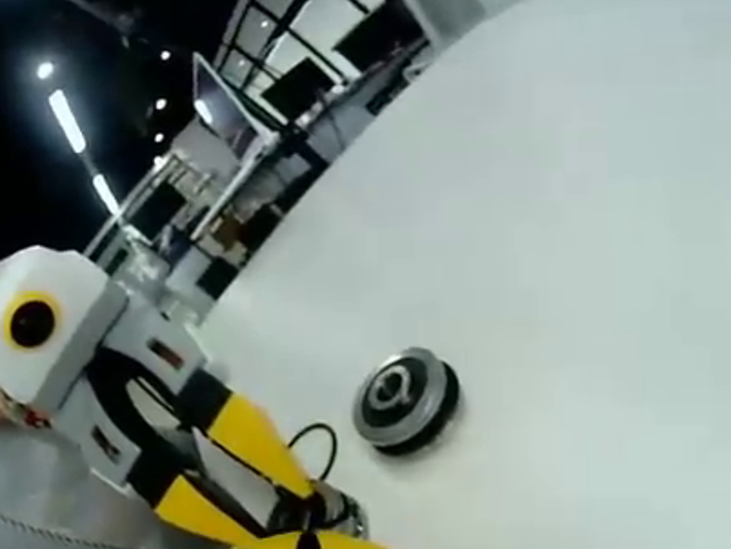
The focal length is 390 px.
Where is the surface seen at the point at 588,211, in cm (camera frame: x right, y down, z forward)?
(10.8, -3.4, 16.3)

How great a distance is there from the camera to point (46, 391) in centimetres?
12.6

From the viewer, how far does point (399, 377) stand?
14.4 cm

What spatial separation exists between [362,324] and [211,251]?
3923 millimetres

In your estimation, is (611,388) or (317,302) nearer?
(611,388)

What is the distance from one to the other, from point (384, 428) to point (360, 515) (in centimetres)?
3.7

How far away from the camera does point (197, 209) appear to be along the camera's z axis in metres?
3.878

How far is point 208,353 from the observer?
432mm

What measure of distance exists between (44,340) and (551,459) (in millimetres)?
201

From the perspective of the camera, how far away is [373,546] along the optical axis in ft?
0.267

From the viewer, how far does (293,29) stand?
10.741ft

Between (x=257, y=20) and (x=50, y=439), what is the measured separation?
167.95 inches

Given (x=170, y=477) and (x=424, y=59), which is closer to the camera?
(x=170, y=477)

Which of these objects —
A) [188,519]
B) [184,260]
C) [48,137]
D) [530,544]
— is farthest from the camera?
[184,260]

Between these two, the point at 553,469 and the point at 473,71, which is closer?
the point at 553,469

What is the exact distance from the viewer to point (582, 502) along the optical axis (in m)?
0.081

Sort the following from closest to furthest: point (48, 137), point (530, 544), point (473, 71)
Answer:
1. point (530, 544)
2. point (473, 71)
3. point (48, 137)

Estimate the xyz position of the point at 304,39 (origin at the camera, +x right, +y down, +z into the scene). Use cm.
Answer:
(-49.7, -240.1, 332.4)

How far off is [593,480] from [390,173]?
372 mm

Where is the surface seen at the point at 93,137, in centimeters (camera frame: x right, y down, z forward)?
(-266.0, -156.2, 305.6)

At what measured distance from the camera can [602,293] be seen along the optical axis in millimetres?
128

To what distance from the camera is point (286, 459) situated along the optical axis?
0.414ft

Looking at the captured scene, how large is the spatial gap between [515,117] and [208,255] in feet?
12.277
